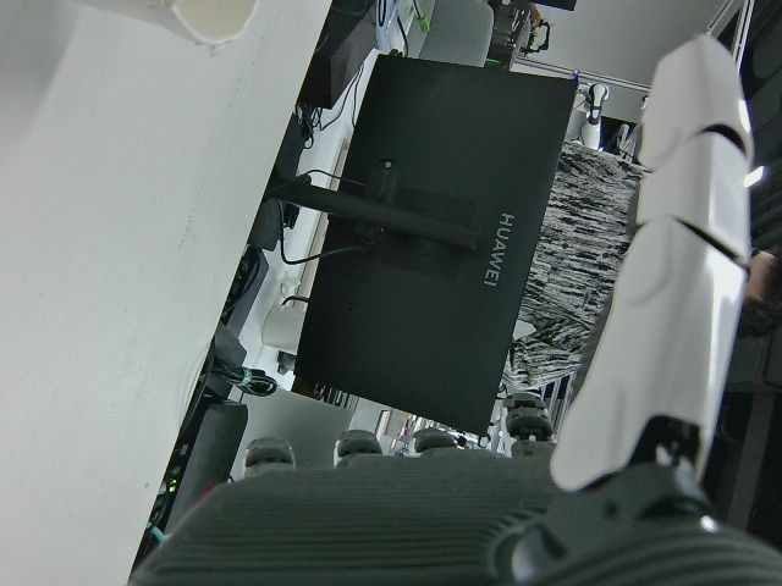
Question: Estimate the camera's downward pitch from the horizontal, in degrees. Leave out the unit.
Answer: 9

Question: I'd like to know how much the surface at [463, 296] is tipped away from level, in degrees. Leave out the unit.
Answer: 84

